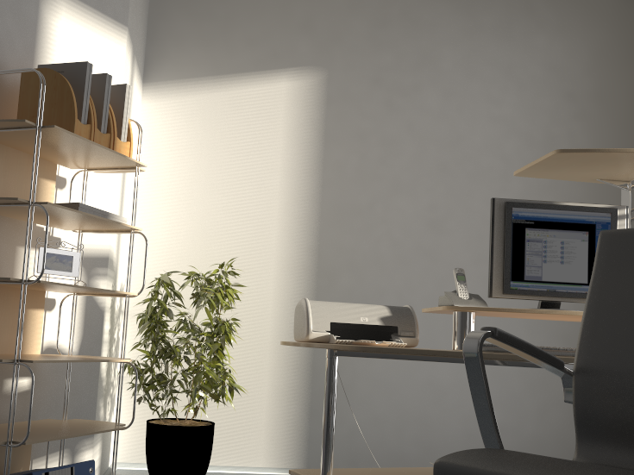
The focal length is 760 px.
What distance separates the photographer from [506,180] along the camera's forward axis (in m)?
4.59

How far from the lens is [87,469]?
2.65 metres

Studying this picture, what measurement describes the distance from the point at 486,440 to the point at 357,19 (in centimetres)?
347

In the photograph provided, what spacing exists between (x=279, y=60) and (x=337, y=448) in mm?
2250

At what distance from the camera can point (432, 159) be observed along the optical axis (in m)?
4.54

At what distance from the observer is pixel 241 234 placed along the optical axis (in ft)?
14.2

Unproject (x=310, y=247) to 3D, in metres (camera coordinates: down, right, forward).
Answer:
(0.06, -0.04, 4.37)

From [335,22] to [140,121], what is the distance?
4.23 ft

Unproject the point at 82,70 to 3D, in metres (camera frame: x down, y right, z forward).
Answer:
(-0.59, -0.83, 2.71)

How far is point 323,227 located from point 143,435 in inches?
60.0

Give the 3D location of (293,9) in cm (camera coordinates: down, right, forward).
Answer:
(-134, -14, 454)

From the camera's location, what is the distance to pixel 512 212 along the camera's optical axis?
113 inches

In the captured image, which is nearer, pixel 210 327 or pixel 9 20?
pixel 9 20

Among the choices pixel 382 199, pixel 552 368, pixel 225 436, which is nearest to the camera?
pixel 552 368

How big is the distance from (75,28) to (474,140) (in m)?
2.41

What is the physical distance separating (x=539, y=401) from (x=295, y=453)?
1.45 metres

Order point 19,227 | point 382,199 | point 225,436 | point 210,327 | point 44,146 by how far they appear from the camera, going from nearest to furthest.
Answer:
point 44,146 < point 19,227 < point 210,327 < point 225,436 < point 382,199

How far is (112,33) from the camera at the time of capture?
11.3ft

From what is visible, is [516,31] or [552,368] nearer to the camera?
[552,368]

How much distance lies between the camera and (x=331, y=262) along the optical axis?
172 inches

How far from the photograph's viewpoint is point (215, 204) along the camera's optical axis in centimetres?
433

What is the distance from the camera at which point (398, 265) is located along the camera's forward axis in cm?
443
